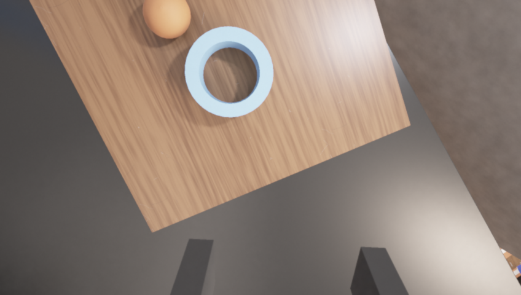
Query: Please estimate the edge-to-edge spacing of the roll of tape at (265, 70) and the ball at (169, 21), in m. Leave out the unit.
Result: 0.022
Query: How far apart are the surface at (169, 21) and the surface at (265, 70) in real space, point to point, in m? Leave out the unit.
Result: 0.127
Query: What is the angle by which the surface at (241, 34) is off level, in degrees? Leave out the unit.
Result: 0
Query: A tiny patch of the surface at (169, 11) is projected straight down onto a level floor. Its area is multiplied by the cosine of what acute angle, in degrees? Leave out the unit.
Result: 20
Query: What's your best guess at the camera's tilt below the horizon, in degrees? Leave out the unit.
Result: 79
